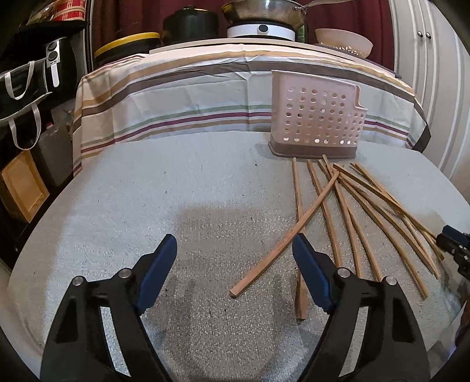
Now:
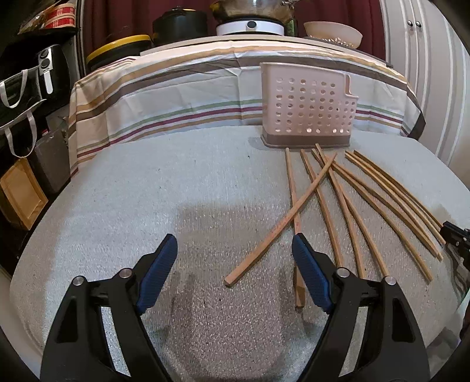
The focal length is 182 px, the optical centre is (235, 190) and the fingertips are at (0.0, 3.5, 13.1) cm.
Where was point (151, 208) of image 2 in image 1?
[157, 213]
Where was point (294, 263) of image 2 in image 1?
[298, 274]
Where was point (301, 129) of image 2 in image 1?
[309, 139]
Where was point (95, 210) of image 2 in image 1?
[99, 211]
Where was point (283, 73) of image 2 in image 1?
[295, 82]
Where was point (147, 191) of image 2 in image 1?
[153, 195]
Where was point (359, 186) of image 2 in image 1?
[363, 200]
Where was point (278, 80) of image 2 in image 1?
[290, 89]
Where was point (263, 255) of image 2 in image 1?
[269, 267]
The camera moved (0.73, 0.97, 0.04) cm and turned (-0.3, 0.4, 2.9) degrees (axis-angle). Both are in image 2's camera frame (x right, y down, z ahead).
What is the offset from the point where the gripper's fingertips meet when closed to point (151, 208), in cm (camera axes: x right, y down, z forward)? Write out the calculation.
Match in image 1: (157, 213)
Lens distortion: small
With the camera's turn undone = (157, 213) rotated by (0.3, -0.4, -2.9) degrees = (157, 216)
Shift in y = 216 - 208 = 8 px, too small to triangulate
Depth by eye ≈ 19.8 cm
Right of the camera ≈ -9.9 cm
Down from the camera ≈ 2.1 cm
Offset = (right, down, depth) - fingertips = (-9.9, 2.1, 19.8) - (0.0, 3.5, 13.1) = (-9.9, -1.4, 6.7) cm
Would the fingertips close on that exact spot? no
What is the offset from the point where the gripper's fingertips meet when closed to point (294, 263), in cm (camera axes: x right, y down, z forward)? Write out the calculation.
Match in image 1: (298, 274)
Lens distortion: too large to triangulate
Depth by eye ≈ 13.6 cm
Right of the camera ≈ 4.9 cm
Down from the camera ≈ 6.0 cm
Offset = (right, down, depth) - fingertips = (4.9, 6.0, 13.6) - (0.0, 3.5, 13.1) = (4.9, 2.5, 0.5) cm
Would the fingertips close on that exact spot? no
